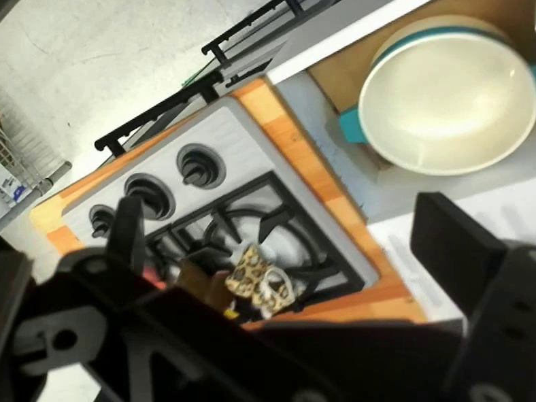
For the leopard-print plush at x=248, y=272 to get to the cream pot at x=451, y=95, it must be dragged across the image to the right.
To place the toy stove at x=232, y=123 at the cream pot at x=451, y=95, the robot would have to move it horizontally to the right in the image.
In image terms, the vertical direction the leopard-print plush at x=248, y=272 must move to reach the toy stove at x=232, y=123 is up.
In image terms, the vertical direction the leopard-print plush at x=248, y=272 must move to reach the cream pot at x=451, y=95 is up.
